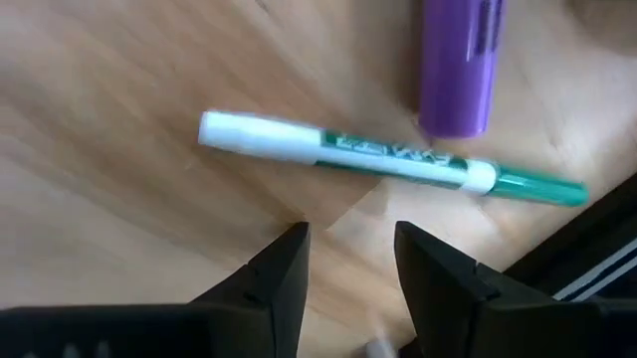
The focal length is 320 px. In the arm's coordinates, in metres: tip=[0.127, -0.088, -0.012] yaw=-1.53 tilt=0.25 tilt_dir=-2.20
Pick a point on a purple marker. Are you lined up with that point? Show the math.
Purple marker: pixel (463, 21)
Going straight down, the gripper lands at: (350, 220)
Offset right in the picture: about 0.021 m
Offset up in the picture: about 0.065 m
Picture right, in the arm's axes = (cos(yaw), sin(yaw)) = (cos(-1.53), sin(-1.53)) = (0.041, -0.999)
Picture up, in the arm's axes = (-sin(yaw), cos(yaw)) = (0.999, 0.041)
Move = offset right * picture right + offset up * picture up = 0.021 * (0.041, -0.999) + 0.065 * (0.999, 0.041) = (0.066, -0.018) m
New position = tip + move = (0.127, -0.088) + (0.066, -0.018) = (0.193, -0.106) m
Length of the move = sqrt(0.066^2 + (-0.018)^2) = 0.068 m
Lined up (within 0.02 m)? 0.068 >= 0.02, so no
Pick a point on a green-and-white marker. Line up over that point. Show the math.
Green-and-white marker: pixel (244, 133)
Going straight down, the gripper lands at: (350, 220)
Offset right in the picture: about -0.032 m
Offset up in the picture: about 0.039 m
Picture right, in the arm's axes = (cos(yaw), sin(yaw)) = (cos(-1.53), sin(-1.53)) = (0.041, -0.999)
Picture up, in the arm's axes = (-sin(yaw), cos(yaw)) = (0.999, 0.041)
Move = offset right * picture right + offset up * picture up = -0.032 * (0.041, -0.999) + 0.039 * (0.999, 0.041) = (0.038, 0.034) m
New position = tip + move = (0.127, -0.088) + (0.038, 0.034) = (0.165, -0.054) m
Length of the move = sqrt(0.038^2 + 0.034^2) = 0.051 m
Lined up before the move (within 0.02 m)? 0.051 >= 0.02, so no
